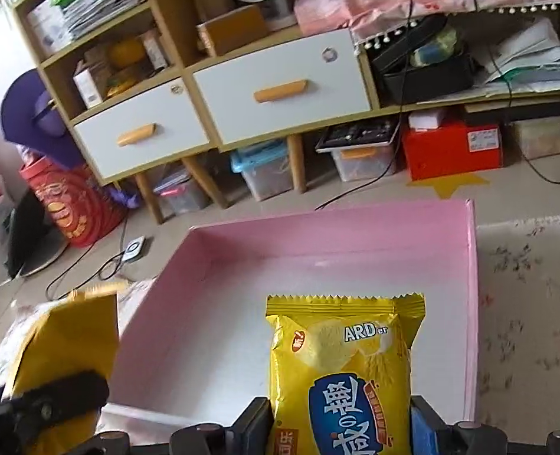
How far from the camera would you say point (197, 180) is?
119.3 centimetres

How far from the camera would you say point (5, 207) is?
146.5 centimetres

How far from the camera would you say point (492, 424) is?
20.8 centimetres

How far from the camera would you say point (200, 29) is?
90.5 centimetres

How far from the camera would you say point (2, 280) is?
152.6 centimetres

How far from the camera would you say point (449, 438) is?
8.9 centimetres

